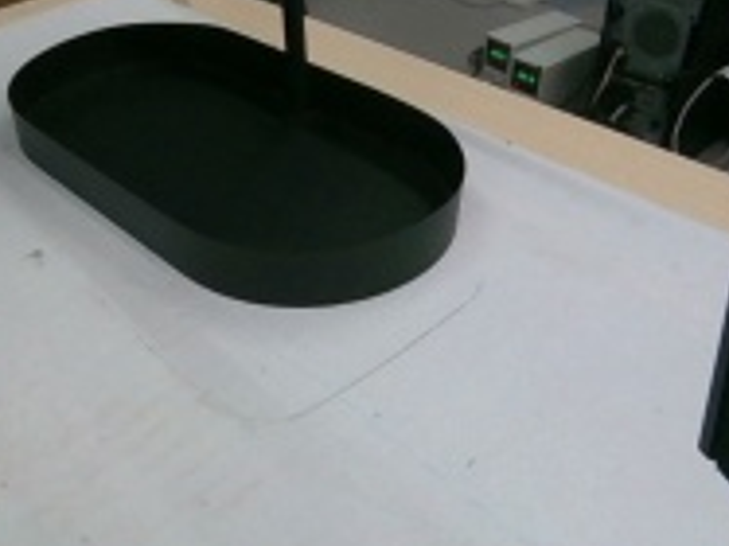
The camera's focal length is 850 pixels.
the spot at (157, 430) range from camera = 313 millimeters
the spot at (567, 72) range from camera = 1772 millimeters
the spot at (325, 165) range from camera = 463 millimeters
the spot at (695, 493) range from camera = 305 millimeters
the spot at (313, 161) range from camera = 466 millimeters
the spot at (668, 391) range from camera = 342 millimeters
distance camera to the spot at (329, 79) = 484 millimeters
